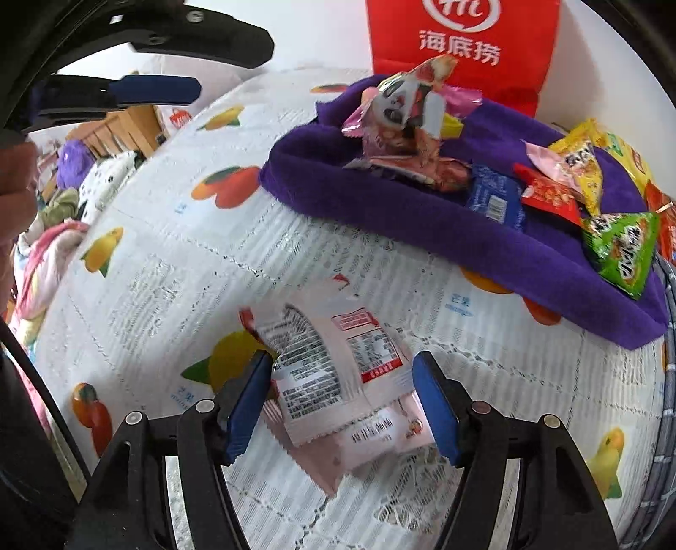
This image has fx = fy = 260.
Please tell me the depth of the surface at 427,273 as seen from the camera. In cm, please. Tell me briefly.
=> 14.8 cm from the camera.
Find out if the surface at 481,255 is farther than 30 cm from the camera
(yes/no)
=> no
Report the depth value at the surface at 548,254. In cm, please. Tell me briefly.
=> Around 10.7 cm.
